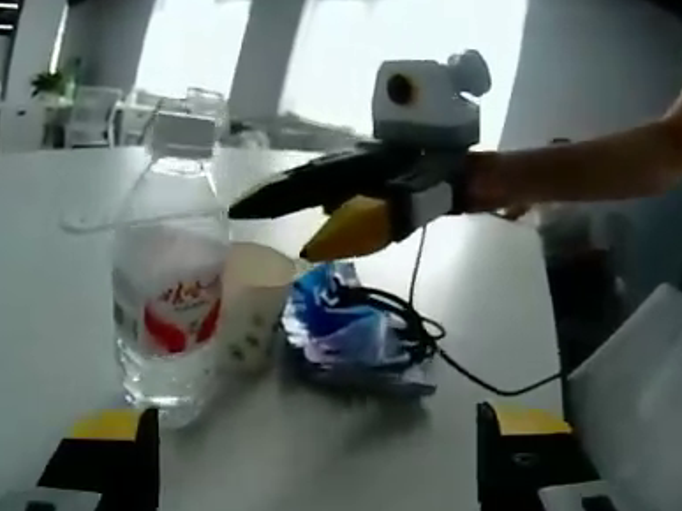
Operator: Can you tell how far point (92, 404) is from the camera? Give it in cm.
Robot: approx. 18.2cm
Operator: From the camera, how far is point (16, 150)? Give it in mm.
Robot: approx. 1985mm
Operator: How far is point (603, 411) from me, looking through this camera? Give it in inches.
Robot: approx. 10.4in
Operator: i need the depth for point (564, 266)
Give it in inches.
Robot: approx. 61.1in
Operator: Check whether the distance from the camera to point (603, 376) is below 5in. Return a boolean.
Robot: false
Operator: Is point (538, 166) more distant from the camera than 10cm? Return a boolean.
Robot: true
